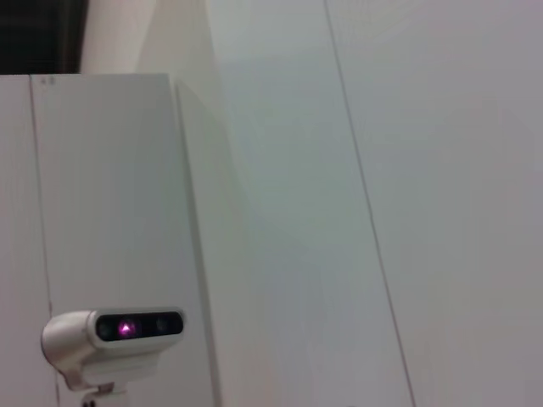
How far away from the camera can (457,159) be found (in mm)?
484

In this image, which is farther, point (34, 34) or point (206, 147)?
point (34, 34)

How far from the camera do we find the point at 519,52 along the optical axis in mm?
416

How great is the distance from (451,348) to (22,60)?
3676 millimetres

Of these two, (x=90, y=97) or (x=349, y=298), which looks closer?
(x=349, y=298)

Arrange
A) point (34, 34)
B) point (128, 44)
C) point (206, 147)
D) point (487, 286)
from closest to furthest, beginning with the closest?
point (487, 286) → point (206, 147) → point (128, 44) → point (34, 34)

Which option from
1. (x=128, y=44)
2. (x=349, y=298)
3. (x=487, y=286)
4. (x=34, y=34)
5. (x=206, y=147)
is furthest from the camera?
(x=34, y=34)

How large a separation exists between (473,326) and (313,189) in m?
0.298

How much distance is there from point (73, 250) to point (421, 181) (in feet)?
3.195

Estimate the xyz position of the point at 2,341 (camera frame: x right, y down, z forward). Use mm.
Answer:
(-636, 316, 1203)

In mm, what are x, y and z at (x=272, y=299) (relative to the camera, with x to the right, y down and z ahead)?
(-8, 162, 882)

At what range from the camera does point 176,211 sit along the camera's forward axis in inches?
51.54

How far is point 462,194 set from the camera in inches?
19.02

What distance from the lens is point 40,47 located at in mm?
3350

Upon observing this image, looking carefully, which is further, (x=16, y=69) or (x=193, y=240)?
(x=16, y=69)

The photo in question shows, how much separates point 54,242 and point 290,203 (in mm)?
727

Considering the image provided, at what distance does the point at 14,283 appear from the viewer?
3.992 feet

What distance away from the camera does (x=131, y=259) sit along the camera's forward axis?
4.189ft

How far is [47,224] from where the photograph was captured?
1243 mm

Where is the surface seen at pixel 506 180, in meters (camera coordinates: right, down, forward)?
(0.195, -0.021, 0.440)

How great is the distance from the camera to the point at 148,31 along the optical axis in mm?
1484

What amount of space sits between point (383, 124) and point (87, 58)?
261.6 centimetres

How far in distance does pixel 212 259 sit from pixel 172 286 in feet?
0.552
